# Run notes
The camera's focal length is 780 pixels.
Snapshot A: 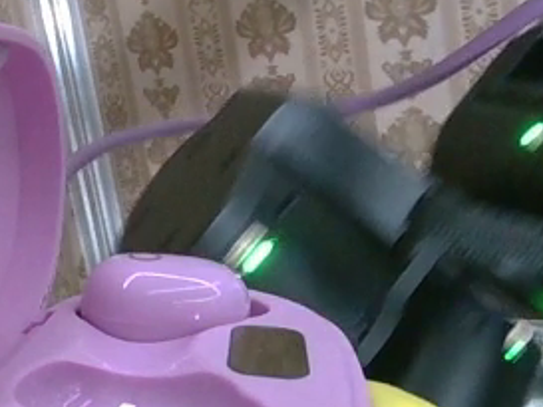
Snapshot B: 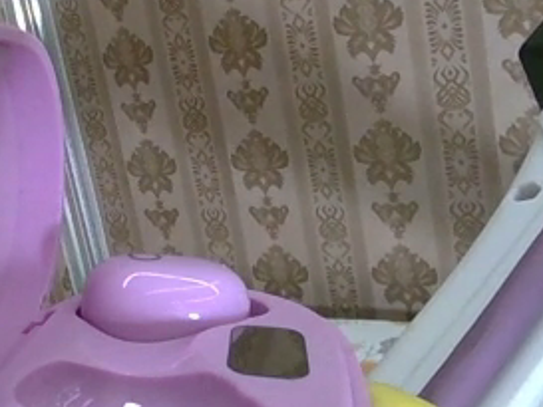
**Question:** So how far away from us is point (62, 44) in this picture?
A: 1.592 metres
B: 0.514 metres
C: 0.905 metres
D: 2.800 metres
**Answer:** C: 0.905 metres

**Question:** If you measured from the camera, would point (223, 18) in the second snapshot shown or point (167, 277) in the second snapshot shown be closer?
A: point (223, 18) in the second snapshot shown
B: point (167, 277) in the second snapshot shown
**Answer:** B: point (167, 277) in the second snapshot shown

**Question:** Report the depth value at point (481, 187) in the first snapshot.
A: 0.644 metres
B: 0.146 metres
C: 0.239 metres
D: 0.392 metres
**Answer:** C: 0.239 metres

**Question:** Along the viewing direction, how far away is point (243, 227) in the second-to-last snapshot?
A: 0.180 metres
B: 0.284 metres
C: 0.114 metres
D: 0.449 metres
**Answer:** A: 0.180 metres

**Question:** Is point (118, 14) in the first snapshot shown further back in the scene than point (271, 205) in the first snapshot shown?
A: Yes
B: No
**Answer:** A: Yes

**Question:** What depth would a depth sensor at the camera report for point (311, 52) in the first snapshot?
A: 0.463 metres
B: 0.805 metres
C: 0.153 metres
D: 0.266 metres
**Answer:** B: 0.805 metres

